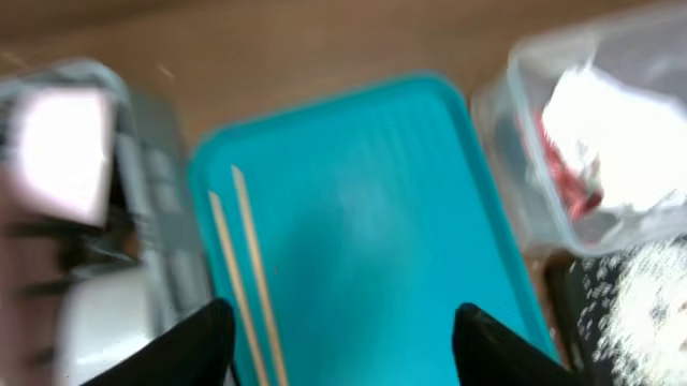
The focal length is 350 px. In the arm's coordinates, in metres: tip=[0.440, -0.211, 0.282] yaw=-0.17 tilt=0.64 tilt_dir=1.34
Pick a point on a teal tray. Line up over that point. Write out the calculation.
Teal tray: at (377, 214)
Going straight down, the gripper lands at: (329, 273)
Error right in the image ~ 0.051 m
Error up in the image ~ 0.064 m
Image right, in the arm's axes = (cos(yaw), sin(yaw)) = (cos(-0.17), sin(-0.17)) = (0.986, -0.169)
Image up, in the arm's axes = (-sin(yaw), cos(yaw)) = (0.169, 0.986)
Move = error right * image right + error up * image up = 0.051 * (0.986, -0.169) + 0.064 * (0.169, 0.986) = (0.061, 0.054) m
New position = tip + move = (0.440, -0.211) + (0.061, 0.054) = (0.501, -0.157) m
Length of the move = sqrt(0.061**2 + 0.054**2) = 0.081 m
Lined up to begin with (within 0.02 m)? 0.081 >= 0.02, so no
